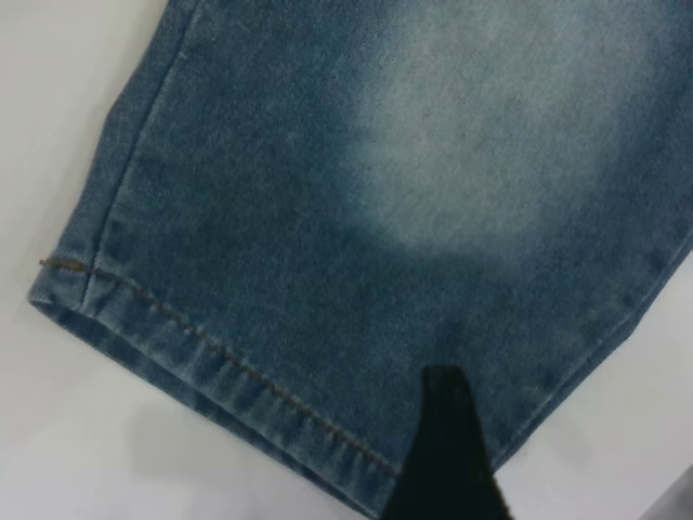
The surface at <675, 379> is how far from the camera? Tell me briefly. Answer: Close to 288 mm.
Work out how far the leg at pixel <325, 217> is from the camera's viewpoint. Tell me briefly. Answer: Somewhere near 249 mm.
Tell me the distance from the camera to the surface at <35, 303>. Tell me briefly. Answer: 228 mm or so.
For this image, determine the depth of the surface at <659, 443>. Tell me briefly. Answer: Around 288 mm.
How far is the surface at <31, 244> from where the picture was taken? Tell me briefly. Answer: Estimated at 235 mm.
